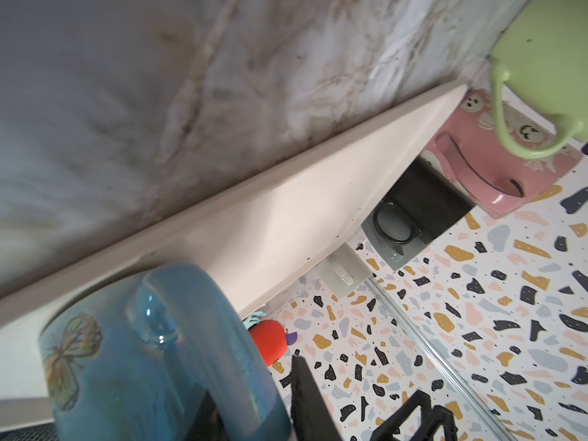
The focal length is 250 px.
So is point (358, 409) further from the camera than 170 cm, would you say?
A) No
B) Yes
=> A)
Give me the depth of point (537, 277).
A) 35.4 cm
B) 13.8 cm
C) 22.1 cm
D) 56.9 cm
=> D)
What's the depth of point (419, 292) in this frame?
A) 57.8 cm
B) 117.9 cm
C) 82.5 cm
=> C)
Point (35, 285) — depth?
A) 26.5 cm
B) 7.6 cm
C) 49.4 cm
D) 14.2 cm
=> B)
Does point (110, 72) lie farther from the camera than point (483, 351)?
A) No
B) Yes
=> A)
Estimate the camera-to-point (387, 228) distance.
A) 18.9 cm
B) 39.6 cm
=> B)
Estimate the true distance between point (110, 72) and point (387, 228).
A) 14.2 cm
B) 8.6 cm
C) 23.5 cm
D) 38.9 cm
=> D)
